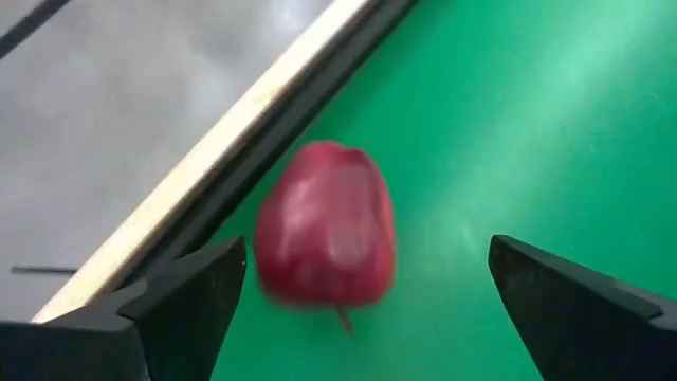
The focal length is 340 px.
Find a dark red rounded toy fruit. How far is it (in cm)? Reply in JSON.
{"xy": [325, 237], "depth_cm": 12.8}
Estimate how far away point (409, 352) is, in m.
0.177
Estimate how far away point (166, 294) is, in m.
0.067
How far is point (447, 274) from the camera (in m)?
0.186
